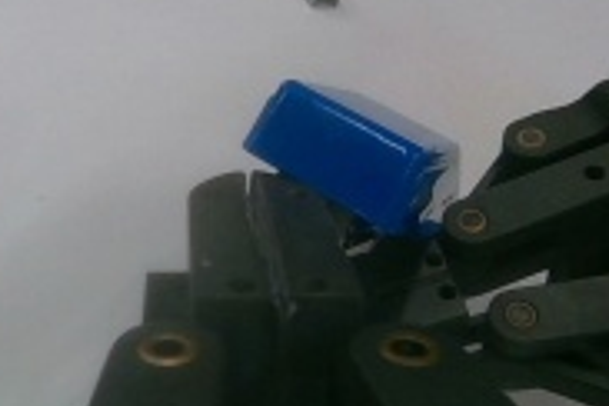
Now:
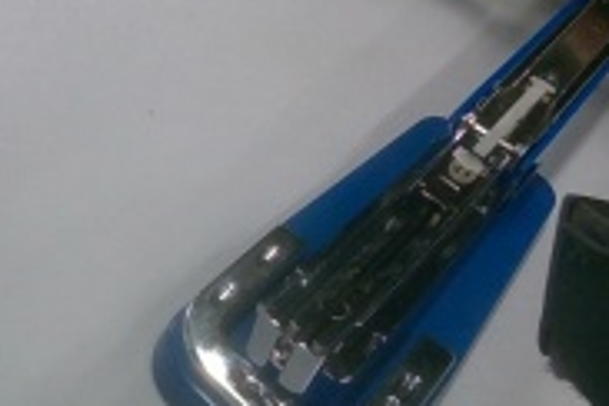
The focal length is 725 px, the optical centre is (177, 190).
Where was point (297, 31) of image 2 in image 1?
[189, 91]
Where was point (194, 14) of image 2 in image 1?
[82, 85]
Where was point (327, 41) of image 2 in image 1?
[220, 99]
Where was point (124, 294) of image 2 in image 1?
out of view
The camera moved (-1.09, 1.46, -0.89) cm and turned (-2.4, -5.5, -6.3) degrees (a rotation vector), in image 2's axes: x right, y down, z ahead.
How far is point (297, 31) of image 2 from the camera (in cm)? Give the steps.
In image 1: (189, 91)
Lens distortion: small
With the camera's turn undone = (189, 91) rotated by (2.4, 5.5, 6.3) degrees = (272, 65)
Disparity in y = 65 - 31 = 34 px
Pixels from centre = 65 - 190 = -125 px
Depth = (focal length · move down - pixels from centre · move ahead) / disparity = (725 · 1.46 - (-125) · (-0.89)) / 34 = (1058.5 - 111.25) / 34 = 947.25 / 34 = 27.9 cm
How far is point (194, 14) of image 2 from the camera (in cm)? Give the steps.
In image 1: (82, 85)
Lens distortion: small
With the camera's turn undone = (82, 85) rotated by (2.4, 5.5, 6.3) degrees = (165, 49)
Disparity in y = 49 - 14 = 35 px
Pixels from centre = 49 - 190 = -141 px
Depth = (focal length · move down - pixels from centre · move ahead) / disparity = (725 · 1.46 - (-141) · (-0.89)) / 35 = (1058.5 - 125.49) / 35 = 933.01 / 35 = 26.7 cm
